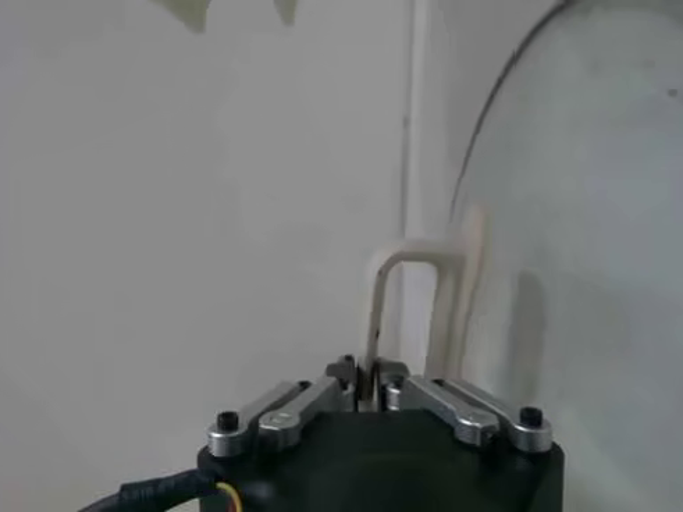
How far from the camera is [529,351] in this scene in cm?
21.6

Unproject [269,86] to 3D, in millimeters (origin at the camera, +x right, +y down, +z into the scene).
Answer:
(-90, -209, 566)

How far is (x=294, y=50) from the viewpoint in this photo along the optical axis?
1.834ft

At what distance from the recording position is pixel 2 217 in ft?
1.945

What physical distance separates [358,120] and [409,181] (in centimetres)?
10.3

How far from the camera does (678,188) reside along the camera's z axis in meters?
0.127

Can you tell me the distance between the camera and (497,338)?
255 mm

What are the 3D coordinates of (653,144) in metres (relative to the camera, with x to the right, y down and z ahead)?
(0.094, -0.034, 0.137)

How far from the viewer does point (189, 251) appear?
60.1 cm

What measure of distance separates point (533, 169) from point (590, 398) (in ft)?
0.342

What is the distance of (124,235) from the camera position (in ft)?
1.957

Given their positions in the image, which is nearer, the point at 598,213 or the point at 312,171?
the point at 598,213

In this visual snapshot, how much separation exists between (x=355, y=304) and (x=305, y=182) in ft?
0.566

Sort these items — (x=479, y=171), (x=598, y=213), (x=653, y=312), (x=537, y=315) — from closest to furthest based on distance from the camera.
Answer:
(x=653, y=312) → (x=598, y=213) → (x=537, y=315) → (x=479, y=171)

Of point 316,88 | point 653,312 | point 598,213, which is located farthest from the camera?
point 316,88

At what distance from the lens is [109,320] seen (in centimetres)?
61.7

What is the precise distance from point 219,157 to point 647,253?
0.522 m

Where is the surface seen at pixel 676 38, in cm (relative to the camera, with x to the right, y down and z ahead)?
(9.5, -6.1, 12.9)

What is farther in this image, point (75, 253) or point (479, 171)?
point (75, 253)

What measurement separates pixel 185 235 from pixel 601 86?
0.527 m

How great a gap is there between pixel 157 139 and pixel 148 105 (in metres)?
0.043

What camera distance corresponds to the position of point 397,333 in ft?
1.988

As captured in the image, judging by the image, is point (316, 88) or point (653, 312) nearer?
point (653, 312)
